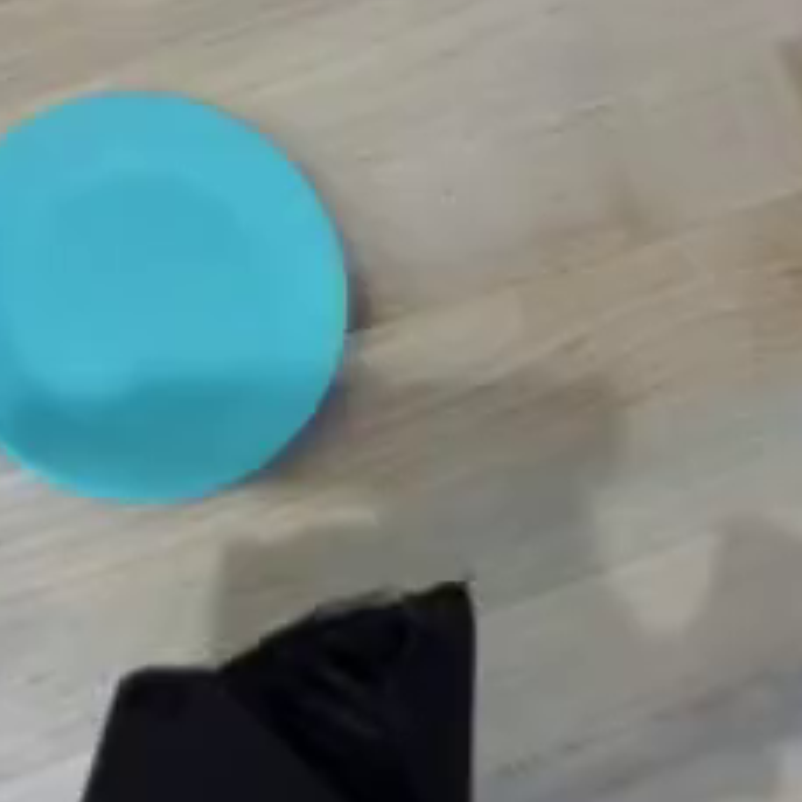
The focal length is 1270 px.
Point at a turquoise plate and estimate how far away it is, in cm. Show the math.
Location: (138, 295)
Opposite edges: (141, 92), (141, 502)
Apparent span = 502 − 92 = 410 px
Real span ≈ 11.5 cm
Distance from the camera = focal length × real span ÷ apparent span = 1270 × 11.5 ÷ 410 = 35.6 cm
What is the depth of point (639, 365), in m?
0.39
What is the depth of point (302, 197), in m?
0.36
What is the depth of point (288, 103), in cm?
37.4
